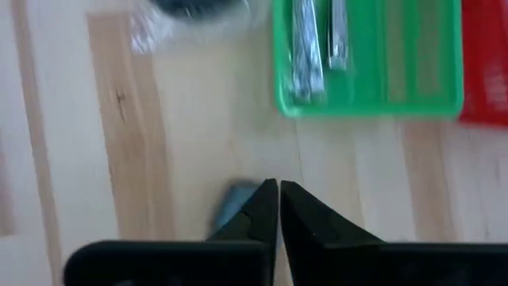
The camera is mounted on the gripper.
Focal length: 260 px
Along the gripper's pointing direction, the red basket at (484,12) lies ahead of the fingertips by 98mm.
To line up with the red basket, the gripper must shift right.
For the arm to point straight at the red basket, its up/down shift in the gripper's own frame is 78mm up.
